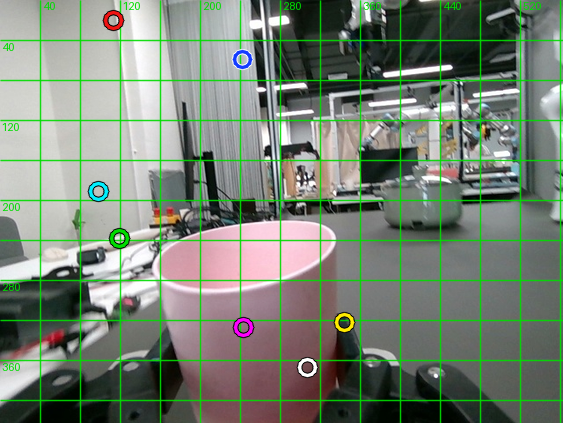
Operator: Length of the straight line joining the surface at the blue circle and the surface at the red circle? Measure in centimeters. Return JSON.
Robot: {"answer_cm": 96.8}
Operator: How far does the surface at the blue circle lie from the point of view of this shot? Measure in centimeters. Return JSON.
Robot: {"answer_cm": 281.1}
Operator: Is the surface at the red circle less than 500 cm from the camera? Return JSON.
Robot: {"answer": true}
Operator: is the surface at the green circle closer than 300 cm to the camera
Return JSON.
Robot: {"answer": true}
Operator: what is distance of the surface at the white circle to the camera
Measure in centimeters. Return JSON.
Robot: {"answer_cm": 11.2}
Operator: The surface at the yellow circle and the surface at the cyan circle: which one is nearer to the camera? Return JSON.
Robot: {"answer": "surface at the yellow circle"}
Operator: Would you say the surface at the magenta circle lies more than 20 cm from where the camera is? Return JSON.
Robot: {"answer": false}
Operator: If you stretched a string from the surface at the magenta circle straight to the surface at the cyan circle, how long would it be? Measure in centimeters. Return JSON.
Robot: {"answer_cm": 285.4}
